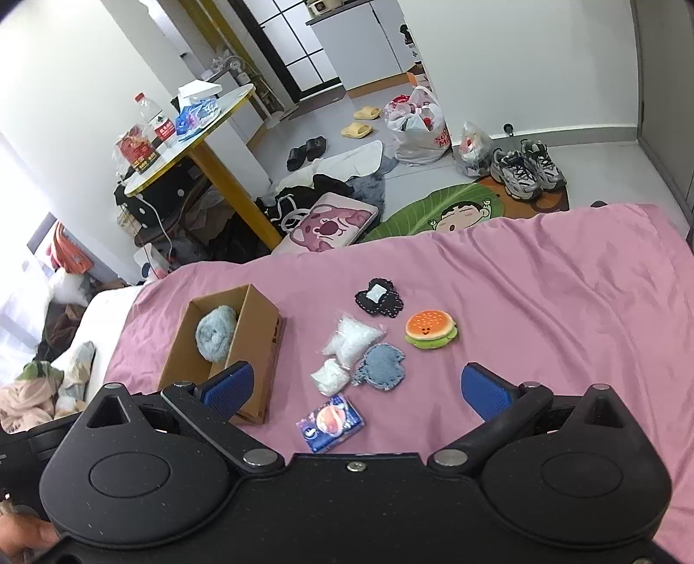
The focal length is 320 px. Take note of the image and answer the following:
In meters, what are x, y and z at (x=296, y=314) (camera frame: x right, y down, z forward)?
(-0.097, 0.045, 0.509)

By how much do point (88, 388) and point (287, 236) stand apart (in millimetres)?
940

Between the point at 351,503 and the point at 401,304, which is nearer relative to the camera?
the point at 351,503

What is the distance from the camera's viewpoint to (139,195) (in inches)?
44.46

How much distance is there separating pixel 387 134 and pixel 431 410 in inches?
63.68

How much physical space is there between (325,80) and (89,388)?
2.973m

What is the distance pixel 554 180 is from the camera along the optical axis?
0.912 meters

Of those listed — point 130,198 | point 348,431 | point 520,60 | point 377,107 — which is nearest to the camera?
point 348,431

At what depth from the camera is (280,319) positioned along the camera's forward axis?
1.699ft

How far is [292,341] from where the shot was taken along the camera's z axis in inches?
18.92

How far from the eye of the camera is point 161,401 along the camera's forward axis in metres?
0.078

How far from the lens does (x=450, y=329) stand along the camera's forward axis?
0.357m

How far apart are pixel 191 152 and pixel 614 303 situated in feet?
3.752

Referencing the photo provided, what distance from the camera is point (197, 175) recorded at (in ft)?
4.581

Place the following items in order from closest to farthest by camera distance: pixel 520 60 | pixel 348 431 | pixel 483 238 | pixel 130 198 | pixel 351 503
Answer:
pixel 351 503
pixel 348 431
pixel 483 238
pixel 520 60
pixel 130 198

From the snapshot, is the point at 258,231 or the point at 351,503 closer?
the point at 351,503

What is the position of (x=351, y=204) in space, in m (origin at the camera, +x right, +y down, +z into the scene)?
(-0.022, -0.326, 1.248)

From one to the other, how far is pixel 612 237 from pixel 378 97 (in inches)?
84.88

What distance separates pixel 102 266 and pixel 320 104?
7.045 ft

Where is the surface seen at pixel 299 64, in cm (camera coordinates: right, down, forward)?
(-53.6, -206.4, 245.5)

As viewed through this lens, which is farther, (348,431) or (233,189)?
(233,189)

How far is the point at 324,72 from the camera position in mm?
2500

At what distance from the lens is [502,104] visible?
1.043m
